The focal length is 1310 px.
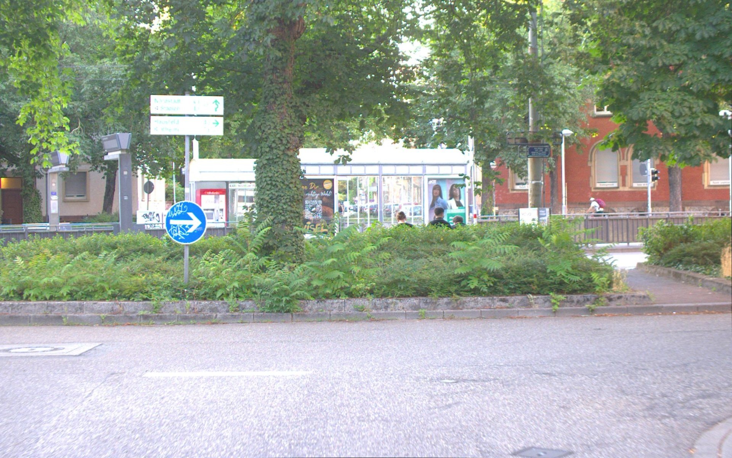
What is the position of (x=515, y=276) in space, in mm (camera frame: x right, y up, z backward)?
(2105, -718, -18064)

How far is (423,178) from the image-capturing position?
35.5m

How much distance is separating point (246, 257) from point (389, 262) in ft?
12.8

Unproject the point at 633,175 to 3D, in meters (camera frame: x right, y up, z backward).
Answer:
(14.77, 2.65, -71.59)

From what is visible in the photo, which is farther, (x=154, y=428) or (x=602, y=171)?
(x=602, y=171)

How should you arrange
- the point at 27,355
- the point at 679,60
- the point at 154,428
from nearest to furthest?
the point at 154,428 → the point at 27,355 → the point at 679,60

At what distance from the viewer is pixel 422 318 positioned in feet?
57.3

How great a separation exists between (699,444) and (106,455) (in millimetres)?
3676

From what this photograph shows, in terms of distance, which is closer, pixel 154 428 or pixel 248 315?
pixel 154 428

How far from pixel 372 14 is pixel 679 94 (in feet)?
20.0

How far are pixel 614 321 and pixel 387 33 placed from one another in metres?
7.65

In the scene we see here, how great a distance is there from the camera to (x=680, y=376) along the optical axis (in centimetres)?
1133

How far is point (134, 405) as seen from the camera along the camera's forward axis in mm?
9798

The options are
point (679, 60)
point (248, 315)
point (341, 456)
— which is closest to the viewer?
point (341, 456)

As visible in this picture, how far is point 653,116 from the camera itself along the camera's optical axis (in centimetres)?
1940

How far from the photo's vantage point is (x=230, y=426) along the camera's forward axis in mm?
8836

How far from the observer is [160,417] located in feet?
30.1

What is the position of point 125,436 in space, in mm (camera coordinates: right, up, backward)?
(-1554, -1374, -8533)

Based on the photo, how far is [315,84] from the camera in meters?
20.8

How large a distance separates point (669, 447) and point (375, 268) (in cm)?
1194

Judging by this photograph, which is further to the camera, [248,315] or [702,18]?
[702,18]

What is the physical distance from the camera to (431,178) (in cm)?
3564

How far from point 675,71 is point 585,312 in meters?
7.00
